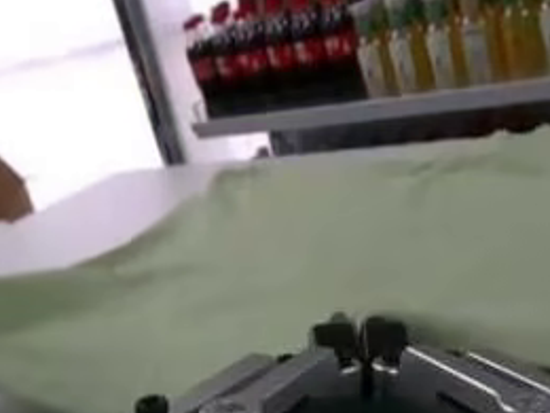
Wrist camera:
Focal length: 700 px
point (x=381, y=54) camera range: 4.4 feet
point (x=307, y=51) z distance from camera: 4.7 feet
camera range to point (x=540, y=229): 1.7 feet
